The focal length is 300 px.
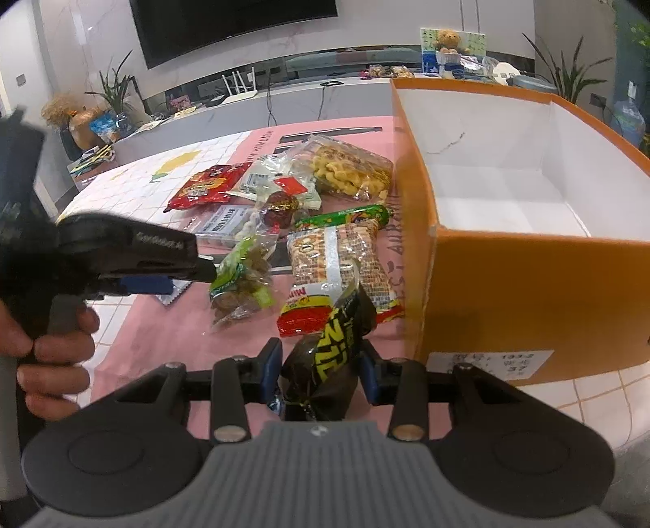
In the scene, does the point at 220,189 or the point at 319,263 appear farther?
the point at 220,189

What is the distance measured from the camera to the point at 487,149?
0.298m

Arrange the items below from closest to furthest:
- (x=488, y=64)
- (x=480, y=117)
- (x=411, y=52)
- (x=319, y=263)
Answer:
(x=319, y=263), (x=480, y=117), (x=488, y=64), (x=411, y=52)

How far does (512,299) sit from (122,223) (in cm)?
16.8

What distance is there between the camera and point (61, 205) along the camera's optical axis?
5.838ft

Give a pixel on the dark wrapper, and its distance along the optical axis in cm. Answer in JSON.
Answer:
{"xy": [330, 356], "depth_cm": 10.7}

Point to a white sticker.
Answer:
[490, 364]

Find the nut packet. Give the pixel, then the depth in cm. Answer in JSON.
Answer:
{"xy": [337, 264], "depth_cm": 19.6}

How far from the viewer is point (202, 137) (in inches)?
58.74

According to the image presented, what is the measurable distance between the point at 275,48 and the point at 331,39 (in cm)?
31.2

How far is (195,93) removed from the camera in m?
1.555

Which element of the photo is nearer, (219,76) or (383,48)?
(383,48)

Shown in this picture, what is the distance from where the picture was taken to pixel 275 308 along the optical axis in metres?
0.217

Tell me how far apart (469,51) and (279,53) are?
104.8cm

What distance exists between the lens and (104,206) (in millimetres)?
454

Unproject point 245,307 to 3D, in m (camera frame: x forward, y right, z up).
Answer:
(0.209, -0.053, -0.024)

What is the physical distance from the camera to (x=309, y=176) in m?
0.297

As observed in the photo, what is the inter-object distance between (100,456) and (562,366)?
197 mm

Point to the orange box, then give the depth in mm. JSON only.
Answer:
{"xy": [527, 292], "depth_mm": 86}

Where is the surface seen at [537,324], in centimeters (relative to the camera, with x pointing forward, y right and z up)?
(9.7, 8.6, -2.0)

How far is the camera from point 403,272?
22.1cm
